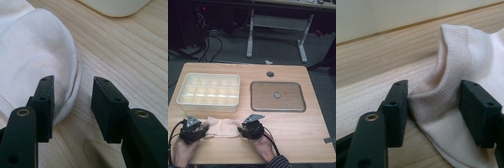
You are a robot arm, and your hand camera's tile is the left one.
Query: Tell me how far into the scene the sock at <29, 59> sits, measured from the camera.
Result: The sock at <29, 59> sits about 11.2 cm away.
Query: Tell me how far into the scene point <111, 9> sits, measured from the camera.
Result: Point <111, 9> sits about 14.4 cm away.
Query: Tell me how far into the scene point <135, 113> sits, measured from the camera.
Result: Point <135, 113> sits about 7.0 cm away.
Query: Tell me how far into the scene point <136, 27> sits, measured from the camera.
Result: Point <136, 27> sits about 14.8 cm away.
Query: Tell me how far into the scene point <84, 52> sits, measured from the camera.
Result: Point <84, 52> sits about 13.5 cm away.
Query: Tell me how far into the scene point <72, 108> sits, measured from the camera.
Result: Point <72, 108> sits about 10.0 cm away.
